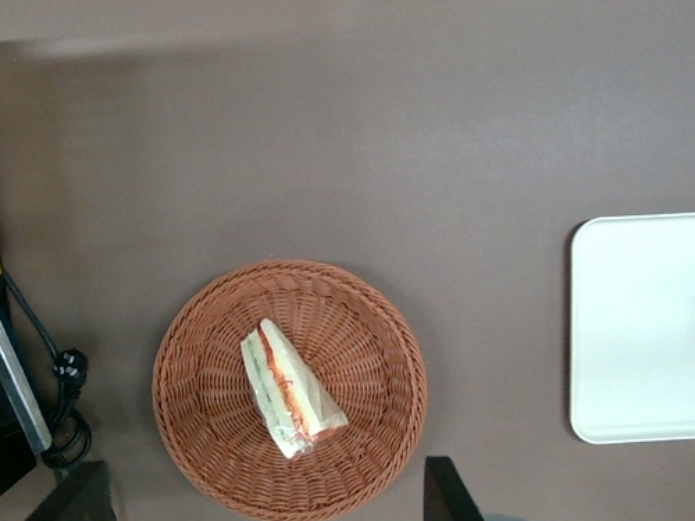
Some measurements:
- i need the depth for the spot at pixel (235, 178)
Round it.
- 60 centimeters
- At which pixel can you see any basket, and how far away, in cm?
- (209, 425), 61 centimeters
